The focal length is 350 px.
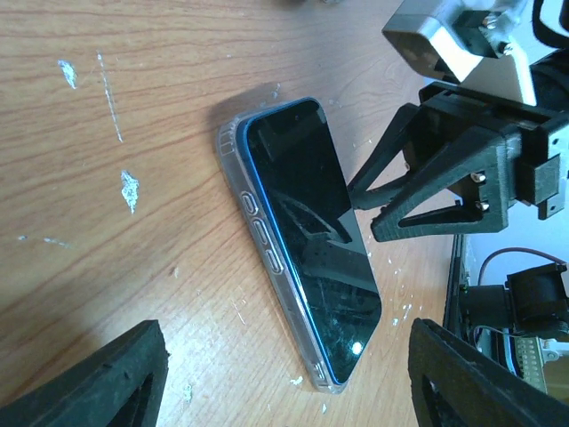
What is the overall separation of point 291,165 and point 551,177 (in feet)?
0.450

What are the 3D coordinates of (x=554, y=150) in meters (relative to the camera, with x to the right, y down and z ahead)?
(0.135, -0.031, 0.170)

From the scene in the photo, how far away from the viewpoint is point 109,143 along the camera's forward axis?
4.33 inches

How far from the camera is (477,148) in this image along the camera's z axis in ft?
0.578

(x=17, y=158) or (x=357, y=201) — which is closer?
(x=17, y=158)

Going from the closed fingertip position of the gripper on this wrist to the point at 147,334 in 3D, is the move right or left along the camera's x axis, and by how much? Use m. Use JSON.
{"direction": "left", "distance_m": 0.034}

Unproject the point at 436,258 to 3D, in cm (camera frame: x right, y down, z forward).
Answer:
(21.7, 6.1, 48.6)

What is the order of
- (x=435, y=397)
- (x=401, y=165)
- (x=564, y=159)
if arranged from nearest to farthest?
(x=435, y=397) < (x=564, y=159) < (x=401, y=165)

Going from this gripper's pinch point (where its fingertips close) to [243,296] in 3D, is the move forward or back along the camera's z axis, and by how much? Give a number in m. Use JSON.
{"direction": "forward", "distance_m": 0.054}

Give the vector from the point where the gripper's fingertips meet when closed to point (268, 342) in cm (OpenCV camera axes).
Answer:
(-0.7, 2.3, 6.2)

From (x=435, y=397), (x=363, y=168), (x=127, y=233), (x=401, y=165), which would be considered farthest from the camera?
(x=401, y=165)

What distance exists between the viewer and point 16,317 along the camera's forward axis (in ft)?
0.271

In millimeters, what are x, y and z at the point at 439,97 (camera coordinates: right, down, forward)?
(101, -75, 221)

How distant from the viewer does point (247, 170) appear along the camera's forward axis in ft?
0.482

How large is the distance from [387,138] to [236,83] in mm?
109

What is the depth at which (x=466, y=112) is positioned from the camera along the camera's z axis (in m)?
0.197

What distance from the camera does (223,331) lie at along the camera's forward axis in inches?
5.38

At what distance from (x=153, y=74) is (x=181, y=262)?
7.1 centimetres

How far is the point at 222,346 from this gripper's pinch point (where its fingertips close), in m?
0.049

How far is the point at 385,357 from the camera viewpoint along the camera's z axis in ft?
0.887

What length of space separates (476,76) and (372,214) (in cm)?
13.3

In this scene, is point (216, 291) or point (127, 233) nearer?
point (127, 233)

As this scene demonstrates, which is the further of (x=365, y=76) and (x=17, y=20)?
(x=365, y=76)

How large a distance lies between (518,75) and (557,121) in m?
0.032

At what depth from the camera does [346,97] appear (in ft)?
0.969

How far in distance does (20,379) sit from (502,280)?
0.940 meters

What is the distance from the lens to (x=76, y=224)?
0.097 metres
